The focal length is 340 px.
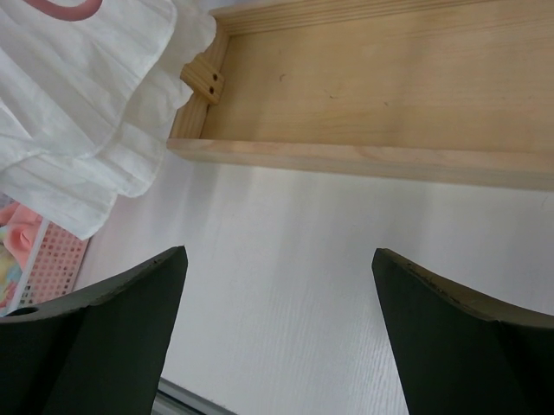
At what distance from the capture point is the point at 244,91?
19.91 inches

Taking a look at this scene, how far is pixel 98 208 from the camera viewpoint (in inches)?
13.53

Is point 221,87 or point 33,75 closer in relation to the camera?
point 33,75

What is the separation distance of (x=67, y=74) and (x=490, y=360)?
1.120 feet

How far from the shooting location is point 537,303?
0.29m

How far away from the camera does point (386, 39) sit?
42.2cm

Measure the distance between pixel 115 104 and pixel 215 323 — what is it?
0.28 metres

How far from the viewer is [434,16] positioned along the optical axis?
1.305ft

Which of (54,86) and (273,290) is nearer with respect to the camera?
(54,86)

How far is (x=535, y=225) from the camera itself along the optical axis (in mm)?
302

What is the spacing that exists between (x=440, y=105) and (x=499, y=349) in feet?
1.20

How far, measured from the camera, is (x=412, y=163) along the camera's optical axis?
1.036 feet

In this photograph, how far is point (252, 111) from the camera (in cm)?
49.1

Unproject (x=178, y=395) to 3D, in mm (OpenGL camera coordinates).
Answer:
(-129, -235, -423)

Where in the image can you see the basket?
(54,260)

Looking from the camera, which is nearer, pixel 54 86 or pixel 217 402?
pixel 54 86

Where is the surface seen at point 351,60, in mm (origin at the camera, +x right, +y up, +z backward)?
(92, 194, -439)

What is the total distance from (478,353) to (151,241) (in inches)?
19.79
